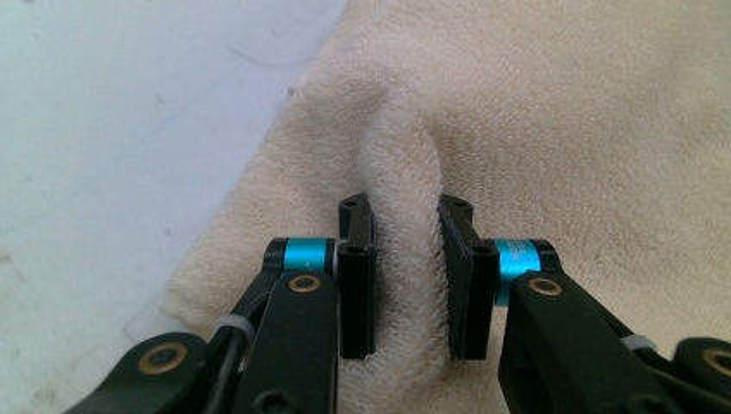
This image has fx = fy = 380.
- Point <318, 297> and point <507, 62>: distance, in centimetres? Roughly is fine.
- Roughly 12 cm.
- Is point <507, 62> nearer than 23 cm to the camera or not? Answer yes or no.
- Yes.
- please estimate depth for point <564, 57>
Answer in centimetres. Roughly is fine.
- Roughly 15 cm.
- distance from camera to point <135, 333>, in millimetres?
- Roughly 125 mm.
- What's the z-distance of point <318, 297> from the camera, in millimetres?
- Roughly 68 mm.
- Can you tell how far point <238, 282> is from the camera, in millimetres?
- Roughly 115 mm.
